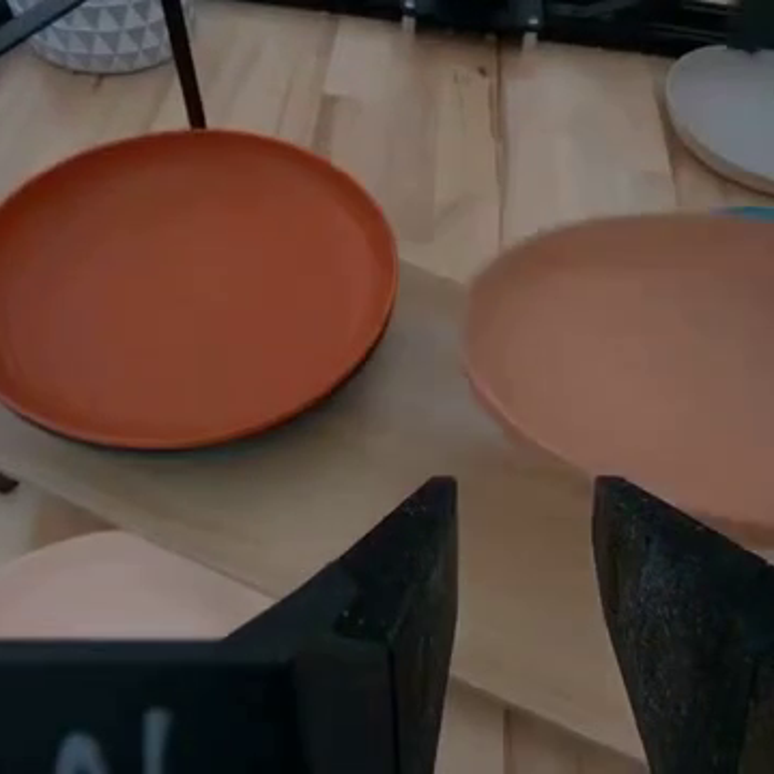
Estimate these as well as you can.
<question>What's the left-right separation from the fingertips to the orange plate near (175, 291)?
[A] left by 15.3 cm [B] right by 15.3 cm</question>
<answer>[A] left by 15.3 cm</answer>
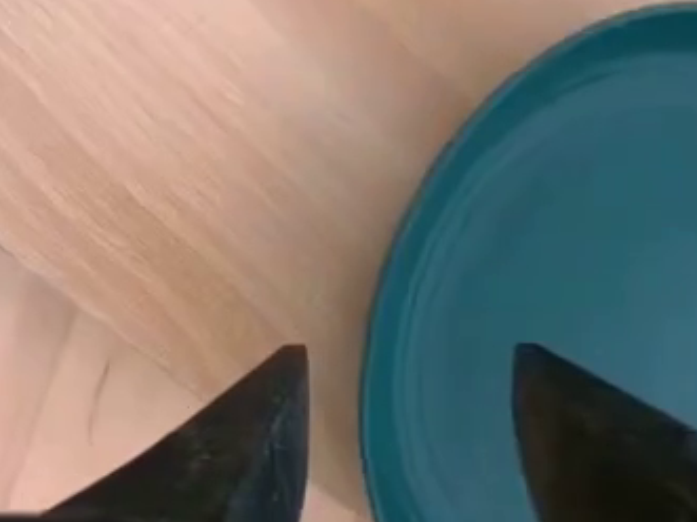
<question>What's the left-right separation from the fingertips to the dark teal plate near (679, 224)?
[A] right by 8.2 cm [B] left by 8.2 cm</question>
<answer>[A] right by 8.2 cm</answer>
